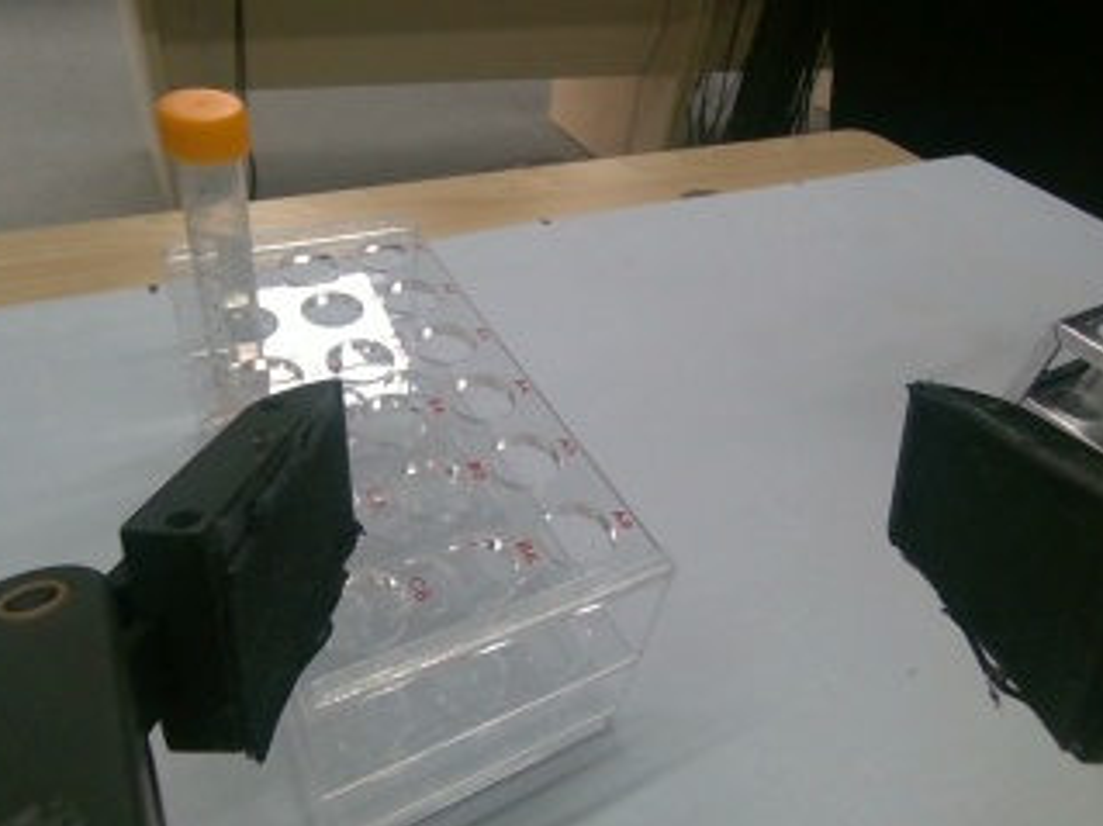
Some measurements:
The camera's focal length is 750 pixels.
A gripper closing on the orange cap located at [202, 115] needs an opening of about 20 mm.
